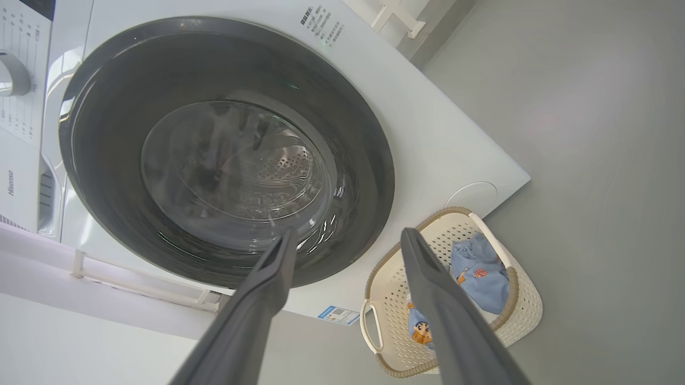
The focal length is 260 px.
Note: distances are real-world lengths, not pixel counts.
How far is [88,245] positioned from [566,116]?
963 millimetres

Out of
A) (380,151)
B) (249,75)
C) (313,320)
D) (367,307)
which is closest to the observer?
(249,75)

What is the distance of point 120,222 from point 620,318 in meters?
0.746

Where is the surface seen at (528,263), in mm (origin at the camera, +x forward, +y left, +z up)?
(463, -335, -89)

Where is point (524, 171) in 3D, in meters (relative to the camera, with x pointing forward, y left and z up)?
(0.484, -0.342, 0.078)

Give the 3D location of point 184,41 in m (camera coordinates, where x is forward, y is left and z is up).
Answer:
(0.273, 0.165, 0.183)

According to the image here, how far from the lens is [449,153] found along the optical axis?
1.439 ft

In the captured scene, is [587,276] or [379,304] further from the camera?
[379,304]

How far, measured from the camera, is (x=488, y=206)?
526 millimetres

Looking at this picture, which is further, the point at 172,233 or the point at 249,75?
the point at 172,233

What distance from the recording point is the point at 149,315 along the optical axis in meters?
1.724

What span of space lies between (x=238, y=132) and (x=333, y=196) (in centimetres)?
18.1

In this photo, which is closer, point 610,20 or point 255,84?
point 255,84

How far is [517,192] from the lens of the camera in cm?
53.2

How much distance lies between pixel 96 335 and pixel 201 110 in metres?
1.890

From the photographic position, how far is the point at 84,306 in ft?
5.089

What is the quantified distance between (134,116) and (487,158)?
1.753 feet

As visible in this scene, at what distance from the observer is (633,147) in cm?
39.5

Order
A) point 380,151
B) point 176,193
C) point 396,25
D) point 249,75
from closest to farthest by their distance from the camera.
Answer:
point 249,75 → point 380,151 → point 176,193 → point 396,25

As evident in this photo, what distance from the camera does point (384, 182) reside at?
1.312 ft

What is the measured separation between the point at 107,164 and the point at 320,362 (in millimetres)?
781

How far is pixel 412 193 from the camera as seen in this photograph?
48.1cm

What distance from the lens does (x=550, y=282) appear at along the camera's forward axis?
42.2 centimetres
